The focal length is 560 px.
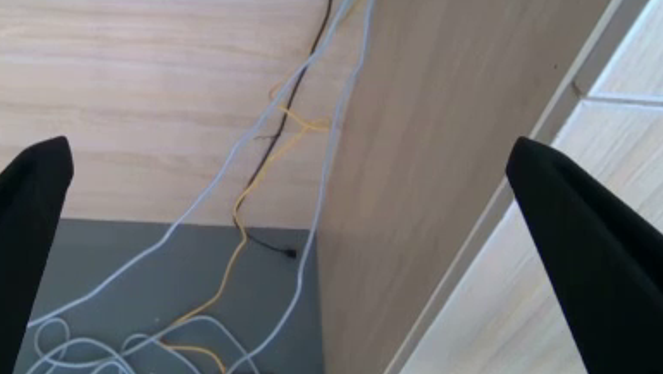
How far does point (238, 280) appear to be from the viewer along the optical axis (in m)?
1.143

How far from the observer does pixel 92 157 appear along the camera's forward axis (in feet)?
3.439

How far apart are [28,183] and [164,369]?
40.03 inches

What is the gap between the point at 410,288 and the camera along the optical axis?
639 mm

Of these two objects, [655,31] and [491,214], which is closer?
[655,31]

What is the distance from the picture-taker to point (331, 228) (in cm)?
109.3

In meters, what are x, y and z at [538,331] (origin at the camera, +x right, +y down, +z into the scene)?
(0.192, 0.137, 0.582)

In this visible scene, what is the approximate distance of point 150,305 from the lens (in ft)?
3.554

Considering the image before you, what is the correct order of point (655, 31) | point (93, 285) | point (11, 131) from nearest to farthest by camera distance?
point (655, 31) → point (11, 131) → point (93, 285)

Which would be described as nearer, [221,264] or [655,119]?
[655,119]

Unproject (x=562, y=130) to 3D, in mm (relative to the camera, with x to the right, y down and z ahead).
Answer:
(140, -35, 378)

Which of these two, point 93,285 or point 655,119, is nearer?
point 655,119

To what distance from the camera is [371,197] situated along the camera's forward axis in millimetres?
820

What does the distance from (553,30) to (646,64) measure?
0.236 ft

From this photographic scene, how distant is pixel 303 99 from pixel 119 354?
22.27 inches

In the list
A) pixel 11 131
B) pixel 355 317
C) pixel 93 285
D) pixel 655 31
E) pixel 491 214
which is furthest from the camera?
pixel 93 285

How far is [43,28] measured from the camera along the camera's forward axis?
837 mm

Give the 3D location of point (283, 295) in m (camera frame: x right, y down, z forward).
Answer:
(-0.094, 0.214, 1.139)

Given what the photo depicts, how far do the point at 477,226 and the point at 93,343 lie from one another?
81.1 cm

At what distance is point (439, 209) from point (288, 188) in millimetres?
597

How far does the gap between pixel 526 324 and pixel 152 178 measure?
76.0 centimetres

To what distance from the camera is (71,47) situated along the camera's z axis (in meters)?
0.868

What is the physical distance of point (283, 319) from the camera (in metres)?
1.111
